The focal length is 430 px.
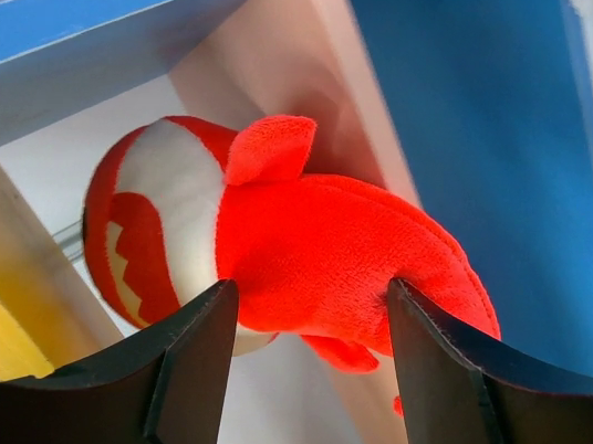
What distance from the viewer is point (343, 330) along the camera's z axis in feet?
0.48

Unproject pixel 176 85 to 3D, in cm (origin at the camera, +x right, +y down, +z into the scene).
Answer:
(-8.4, -9.6, 30.7)

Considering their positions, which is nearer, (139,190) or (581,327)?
(139,190)

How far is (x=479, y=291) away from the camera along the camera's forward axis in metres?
0.14

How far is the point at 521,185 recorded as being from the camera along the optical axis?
275mm

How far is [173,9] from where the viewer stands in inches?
5.27

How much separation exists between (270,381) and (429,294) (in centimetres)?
40.5

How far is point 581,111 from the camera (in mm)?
221

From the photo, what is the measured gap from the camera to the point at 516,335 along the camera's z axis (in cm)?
35.7

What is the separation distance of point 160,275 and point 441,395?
0.11 m

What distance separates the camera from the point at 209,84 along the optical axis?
0.830ft

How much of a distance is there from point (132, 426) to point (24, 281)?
0.348ft

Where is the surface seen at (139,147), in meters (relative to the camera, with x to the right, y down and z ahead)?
(-0.063, -0.030, 0.175)

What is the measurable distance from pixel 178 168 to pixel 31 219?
0.477 feet

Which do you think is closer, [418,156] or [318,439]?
[418,156]

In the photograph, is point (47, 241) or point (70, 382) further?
point (47, 241)

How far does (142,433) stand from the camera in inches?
2.69

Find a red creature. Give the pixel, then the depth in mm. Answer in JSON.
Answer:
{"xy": [323, 243], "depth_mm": 144}
